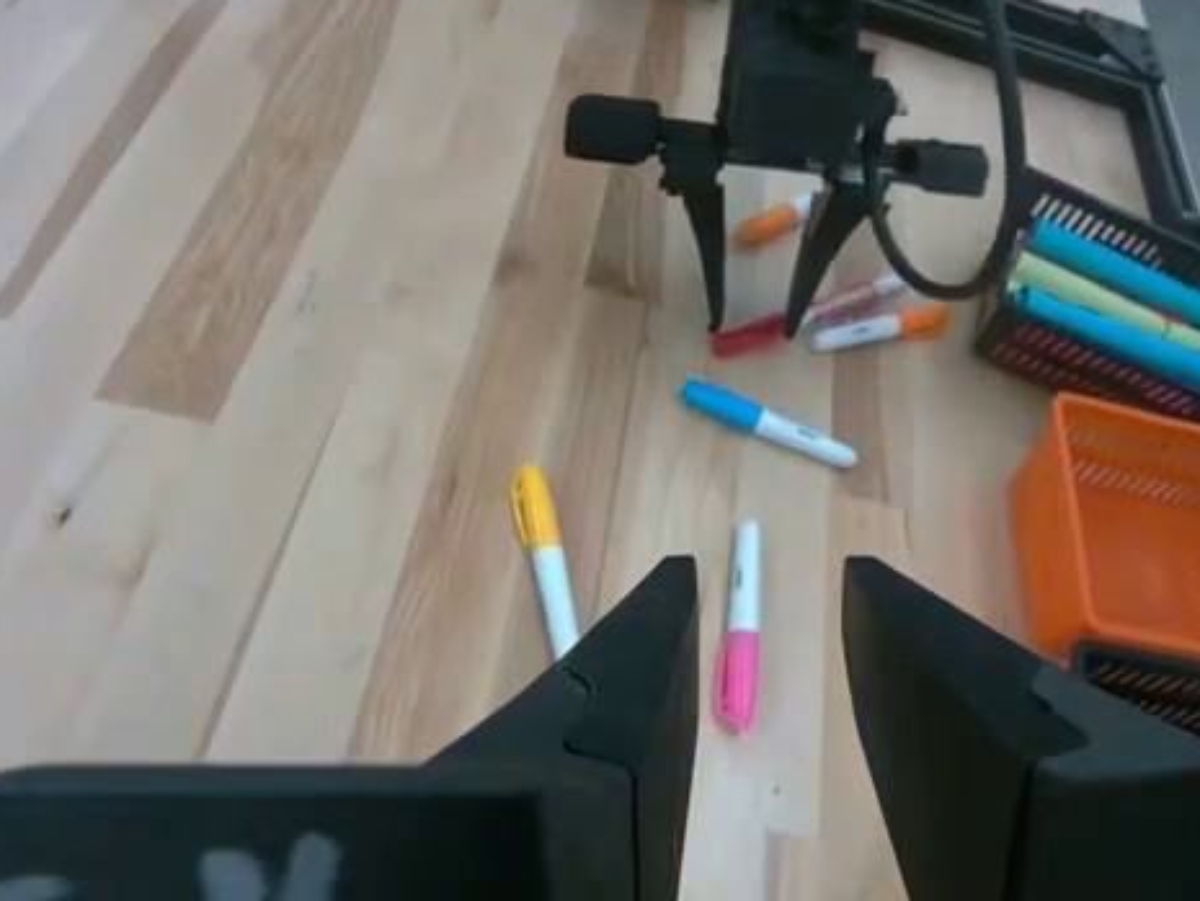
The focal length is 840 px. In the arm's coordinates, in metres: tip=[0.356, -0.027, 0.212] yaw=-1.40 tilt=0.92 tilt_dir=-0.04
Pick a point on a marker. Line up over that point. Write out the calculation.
Marker: at (705, 396)
Where the gripper would land: (545, 804)
Offset right in the image: about 0.054 m
Offset up in the image: about 0.174 m
Image right, in the arm's axes = (cos(yaw), sin(yaw)) = (cos(-1.40), sin(-1.40)) = (0.170, -0.985)
Image up, in the arm's axes = (-sin(yaw), cos(yaw)) = (0.985, 0.170)
Move = offset right * image right + offset up * image up = 0.054 * (0.170, -0.985) + 0.174 * (0.985, 0.170) = (0.181, -0.024) m
New position = tip + move = (0.356, -0.027) + (0.181, -0.024) = (0.537, -0.051) m
Length of the move = sqrt(0.181^2 + (-0.024)^2) = 0.183 m
Lined up before moving (within 0.02 m)? 0.183 >= 0.02, so no
